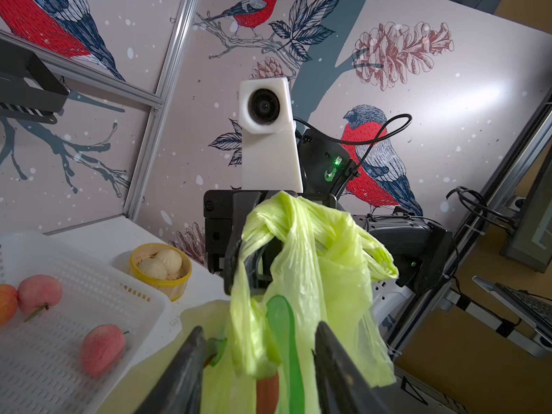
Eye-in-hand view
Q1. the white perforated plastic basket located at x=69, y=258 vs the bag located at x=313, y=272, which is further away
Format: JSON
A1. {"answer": "white perforated plastic basket"}

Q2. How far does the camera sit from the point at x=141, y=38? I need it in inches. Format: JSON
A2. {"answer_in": 25.4}

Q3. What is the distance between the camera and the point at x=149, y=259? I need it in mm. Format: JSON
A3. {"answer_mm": 582}

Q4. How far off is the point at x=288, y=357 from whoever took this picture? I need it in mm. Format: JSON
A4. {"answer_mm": 102}

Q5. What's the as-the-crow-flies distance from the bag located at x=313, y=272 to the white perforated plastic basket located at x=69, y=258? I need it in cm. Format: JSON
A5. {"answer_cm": 55.5}

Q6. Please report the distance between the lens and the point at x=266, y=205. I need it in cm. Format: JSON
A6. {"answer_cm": 12.6}

